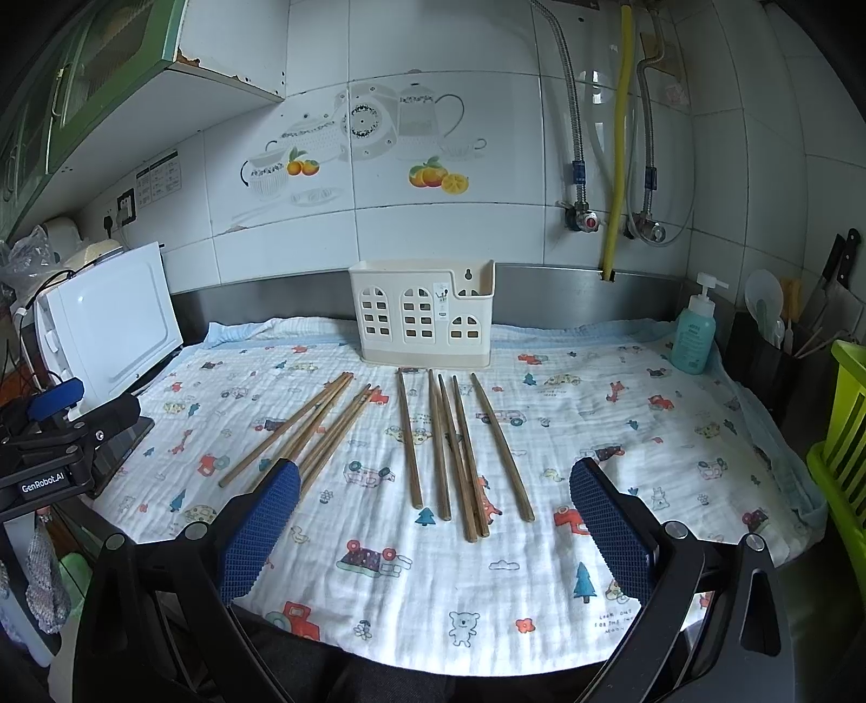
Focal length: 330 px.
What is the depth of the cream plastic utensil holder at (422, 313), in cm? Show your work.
Physical size ≈ 18.7 cm
Opposite edges: (356, 314), (491, 314)
Size in pixels = 491 - 356 = 135 px
Depth = focal length · physical size / size in pixels = 330 · 18.7 / 135 = 45.7 cm
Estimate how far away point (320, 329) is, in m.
0.579
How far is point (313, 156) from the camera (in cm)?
47.6
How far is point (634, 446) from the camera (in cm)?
29.5
